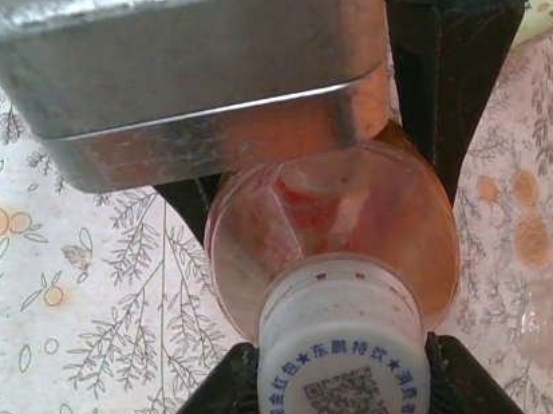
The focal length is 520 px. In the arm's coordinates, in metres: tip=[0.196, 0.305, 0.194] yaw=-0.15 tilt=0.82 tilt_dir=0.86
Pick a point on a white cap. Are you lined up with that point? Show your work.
White cap: pixel (340, 399)
Where the gripper would land, going straight down: (341, 364)
Gap right in the picture ≈ -0.006 m
Gap up in the picture ≈ -0.004 m
Picture right, in the arm's axes = (cos(yaw), sin(yaw)) = (cos(-0.15), sin(-0.15)) = (0.989, -0.149)
Picture up, in the arm's axes = (-sin(yaw), cos(yaw)) = (0.149, 0.989)
Move = gap right · picture right + gap up · picture up = -0.006 · (0.989, -0.149) + (-0.004) · (0.149, 0.989) = (-0.007, -0.003) m
Goal = tip + move = (0.196, 0.305) + (-0.007, -0.003) = (0.189, 0.302) m
Length of the move = √((-0.007)² + (-0.003)²) = 0.008 m
Lined up (within 0.02 m)? 0.008 < 0.02, so yes
